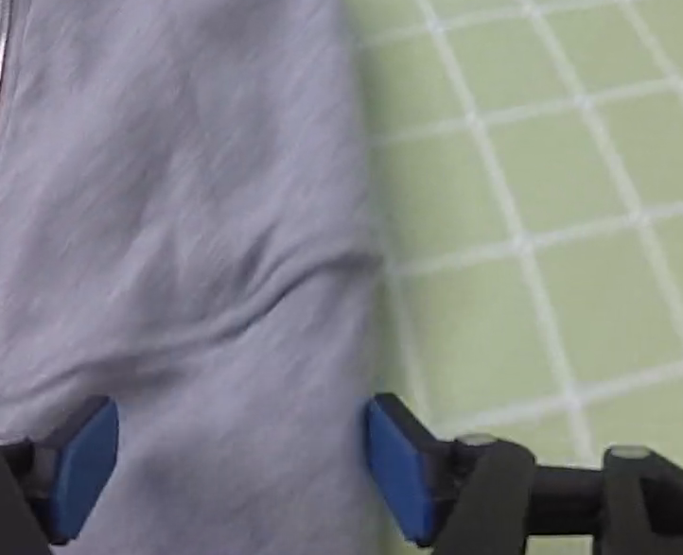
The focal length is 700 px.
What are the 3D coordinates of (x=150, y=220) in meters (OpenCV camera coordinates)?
(-0.054, -0.016, 0.196)

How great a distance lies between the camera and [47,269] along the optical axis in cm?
19.1

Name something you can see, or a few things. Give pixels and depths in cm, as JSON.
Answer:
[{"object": "green white-checked sheet", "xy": [659, 165], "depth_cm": 20.3}, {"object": "grey zip-front hooded sweatshirt", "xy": [6, 147], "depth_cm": 22.2}]

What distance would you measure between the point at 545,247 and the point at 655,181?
0.146 feet

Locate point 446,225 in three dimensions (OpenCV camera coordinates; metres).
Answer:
(0.030, -0.015, 0.201)

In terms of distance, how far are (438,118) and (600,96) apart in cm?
5.6

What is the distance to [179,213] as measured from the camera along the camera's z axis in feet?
0.640

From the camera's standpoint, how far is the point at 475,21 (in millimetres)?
241

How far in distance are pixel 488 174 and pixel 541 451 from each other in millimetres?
85

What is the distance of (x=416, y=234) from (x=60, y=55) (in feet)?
0.500

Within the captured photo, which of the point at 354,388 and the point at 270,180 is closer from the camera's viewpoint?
the point at 354,388

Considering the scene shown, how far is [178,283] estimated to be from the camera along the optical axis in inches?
7.23

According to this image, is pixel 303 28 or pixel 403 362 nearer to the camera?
pixel 403 362

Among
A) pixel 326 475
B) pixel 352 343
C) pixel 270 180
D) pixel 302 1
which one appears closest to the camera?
pixel 326 475

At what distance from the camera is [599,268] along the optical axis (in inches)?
7.41

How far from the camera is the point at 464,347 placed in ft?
0.597

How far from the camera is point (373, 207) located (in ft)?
0.614

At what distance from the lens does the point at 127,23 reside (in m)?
0.240
